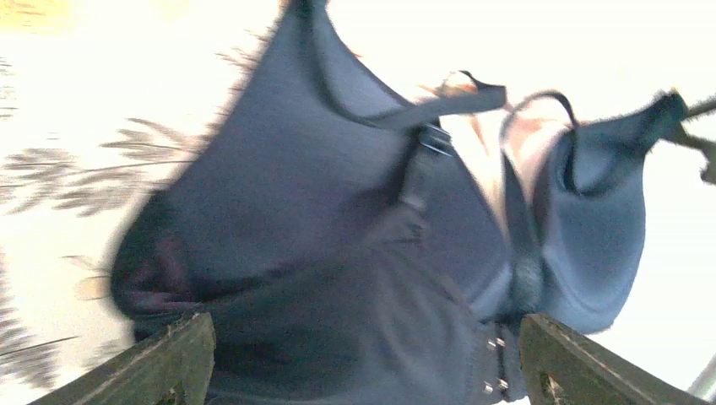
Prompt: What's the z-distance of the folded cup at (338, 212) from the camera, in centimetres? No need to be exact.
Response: 17 centimetres

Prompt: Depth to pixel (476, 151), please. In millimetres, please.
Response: 238 millimetres

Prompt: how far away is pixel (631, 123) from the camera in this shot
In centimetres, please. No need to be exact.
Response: 23 centimetres

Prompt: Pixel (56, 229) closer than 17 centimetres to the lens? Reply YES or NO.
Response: YES

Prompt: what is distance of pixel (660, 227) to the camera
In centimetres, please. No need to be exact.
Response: 37 centimetres

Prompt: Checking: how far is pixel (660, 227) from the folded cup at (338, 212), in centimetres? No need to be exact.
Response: 38 centimetres

